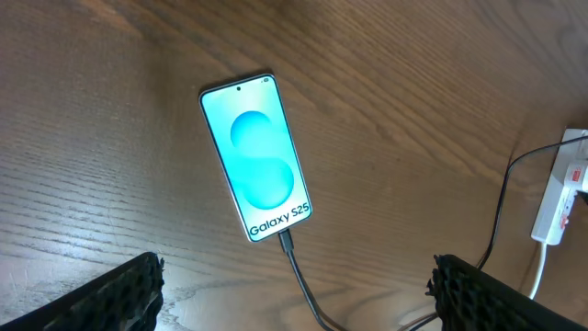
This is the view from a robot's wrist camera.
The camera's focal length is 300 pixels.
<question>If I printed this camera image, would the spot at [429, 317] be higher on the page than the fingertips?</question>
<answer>no</answer>
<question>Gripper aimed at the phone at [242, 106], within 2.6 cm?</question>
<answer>no</answer>
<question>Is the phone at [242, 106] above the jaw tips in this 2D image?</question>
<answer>yes</answer>
